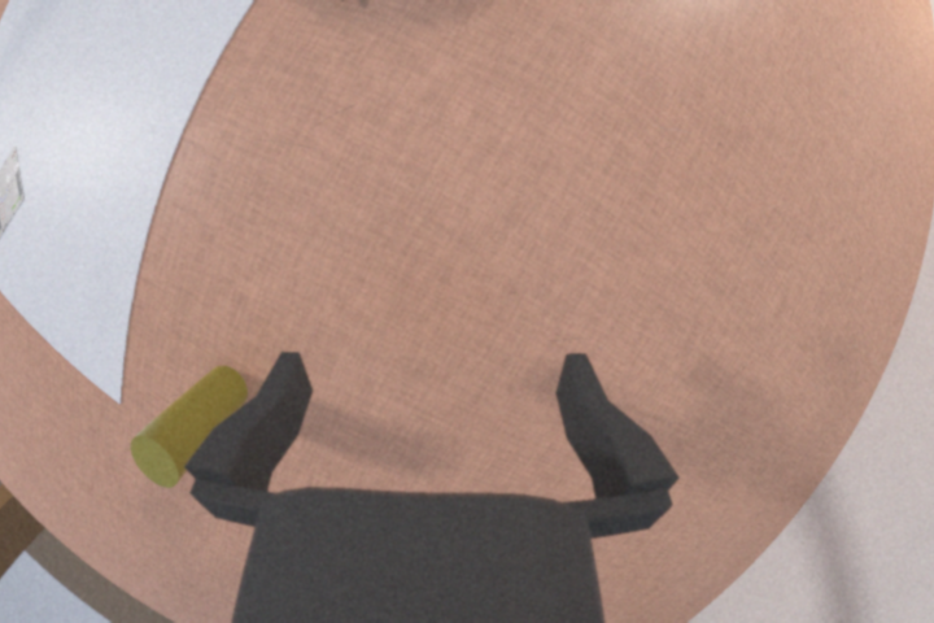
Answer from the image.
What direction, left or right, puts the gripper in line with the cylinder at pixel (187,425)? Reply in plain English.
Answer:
Measured against the claw, the cylinder at pixel (187,425) lies left.
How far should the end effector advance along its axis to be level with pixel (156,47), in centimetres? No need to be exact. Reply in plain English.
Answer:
Along where the gripper points, the separation between its tips and pixel (156,47) is 12 centimetres.
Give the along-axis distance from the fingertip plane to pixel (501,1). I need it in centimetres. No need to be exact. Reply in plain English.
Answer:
The fingertips would come level with pixel (501,1) after a forward move of 13 centimetres.
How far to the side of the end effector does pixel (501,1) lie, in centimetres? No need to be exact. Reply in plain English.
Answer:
The horizontal offset in the image from the tool tip to pixel (501,1) is 3 centimetres right.
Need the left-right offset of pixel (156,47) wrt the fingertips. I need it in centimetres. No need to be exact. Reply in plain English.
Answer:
I need to move sideways to line up with pixel (156,47), and the move is 17 centimetres left.
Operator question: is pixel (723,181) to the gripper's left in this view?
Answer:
nope
